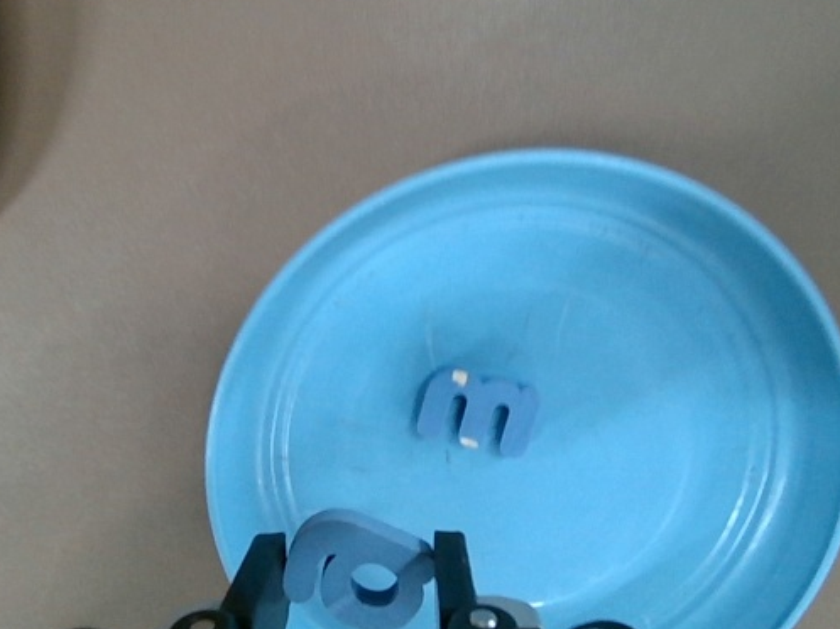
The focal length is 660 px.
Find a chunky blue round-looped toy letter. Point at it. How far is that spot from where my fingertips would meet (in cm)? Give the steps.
Where the fingertips would meet: pixel (357, 567), depth ≈ 16.4 cm
Chunky blue round-looped toy letter: pixel (338, 538), depth ≈ 14.7 cm
Forward = object depth - fingertip depth = 14.7 - 16.4 = -1.7 cm
Right of the fingertips ≈ -0.3 cm
Down from the fingertips ≈ -1.3 cm
Distance = sqrt(forward^2 + right^2 + down^2) = sqrt((-1.7)^2 + (-0.3)^2 + (-1.3)^2) = 2.2 cm
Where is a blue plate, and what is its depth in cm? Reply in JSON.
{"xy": [676, 496], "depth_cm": 22.1}
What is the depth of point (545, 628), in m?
0.230
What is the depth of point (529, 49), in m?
0.198
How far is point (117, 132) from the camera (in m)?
0.203
